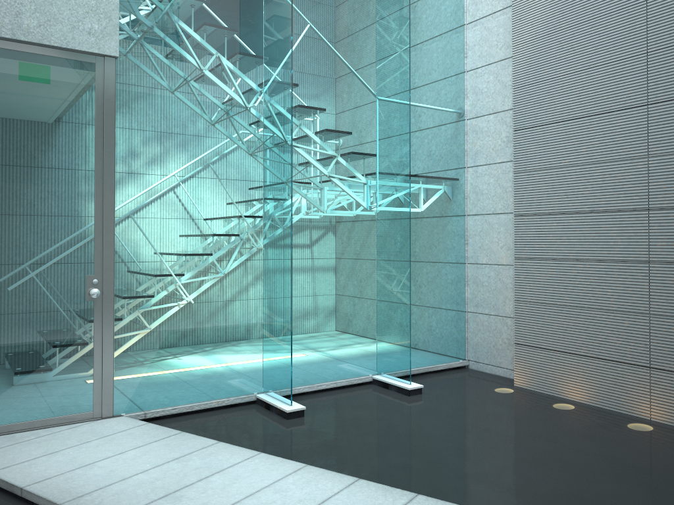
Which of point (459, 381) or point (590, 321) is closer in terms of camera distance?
point (590, 321)

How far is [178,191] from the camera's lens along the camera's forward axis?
353 cm

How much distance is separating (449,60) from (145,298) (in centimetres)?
307

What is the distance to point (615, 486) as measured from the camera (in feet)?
8.21

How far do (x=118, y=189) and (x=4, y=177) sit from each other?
1.85 feet

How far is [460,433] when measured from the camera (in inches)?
126

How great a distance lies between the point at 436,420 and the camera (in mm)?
3426

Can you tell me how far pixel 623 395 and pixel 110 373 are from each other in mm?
3051

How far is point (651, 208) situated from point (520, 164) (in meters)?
1.00

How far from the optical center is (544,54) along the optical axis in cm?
406

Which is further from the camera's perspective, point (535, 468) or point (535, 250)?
point (535, 250)

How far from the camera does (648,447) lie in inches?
117

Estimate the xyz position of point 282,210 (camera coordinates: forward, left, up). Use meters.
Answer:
(3.63, 0.34, 0.14)

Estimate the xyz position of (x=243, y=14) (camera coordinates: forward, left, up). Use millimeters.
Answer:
(3788, 605, 1418)

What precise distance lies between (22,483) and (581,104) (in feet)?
12.2

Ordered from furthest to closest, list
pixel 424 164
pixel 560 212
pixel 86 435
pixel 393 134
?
pixel 424 164, pixel 393 134, pixel 560 212, pixel 86 435

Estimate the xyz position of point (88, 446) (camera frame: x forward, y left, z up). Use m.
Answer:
(2.82, 1.20, -1.04)

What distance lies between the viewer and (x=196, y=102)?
3.60m

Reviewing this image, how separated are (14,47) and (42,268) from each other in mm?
1173

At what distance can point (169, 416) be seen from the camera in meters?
3.49

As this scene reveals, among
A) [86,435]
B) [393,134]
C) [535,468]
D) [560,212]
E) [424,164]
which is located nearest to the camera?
[535,468]

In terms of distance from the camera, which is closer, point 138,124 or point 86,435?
point 86,435

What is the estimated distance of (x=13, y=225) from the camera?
3043 mm
